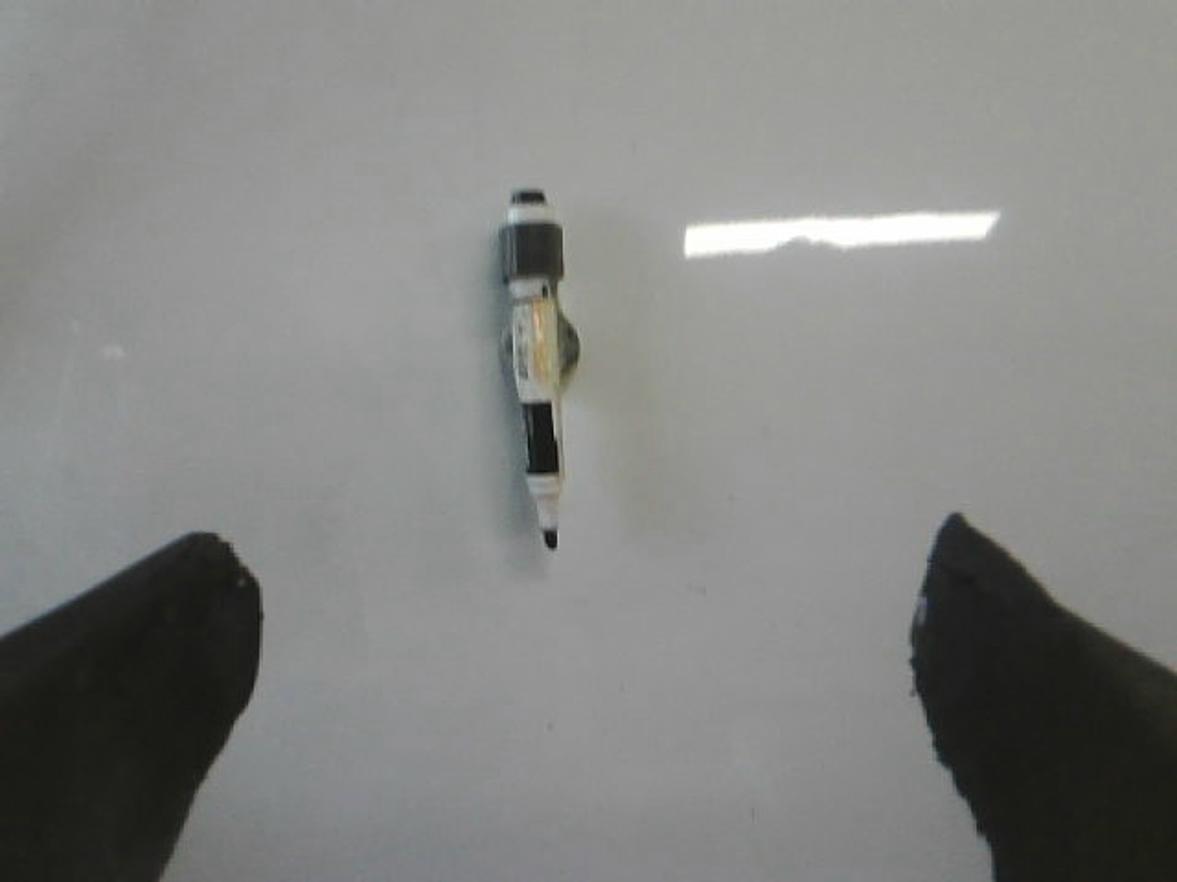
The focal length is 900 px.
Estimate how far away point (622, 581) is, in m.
0.37
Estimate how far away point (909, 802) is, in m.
0.37
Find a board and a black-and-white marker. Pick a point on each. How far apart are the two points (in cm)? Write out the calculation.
Board: pixel (278, 221), depth ≈ 36.0 cm
Black-and-white marker: pixel (536, 368), depth ≈ 33.5 cm
Gap in the image plane ≈ 11.9 cm
Depth gap = 36.0 - 33.5 = 2.5 cm
Total distance = √(gap in the image plane² + depth gap²) = √(11.9² + 2.5²) = 12.2 cm
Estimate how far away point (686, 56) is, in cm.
34.7
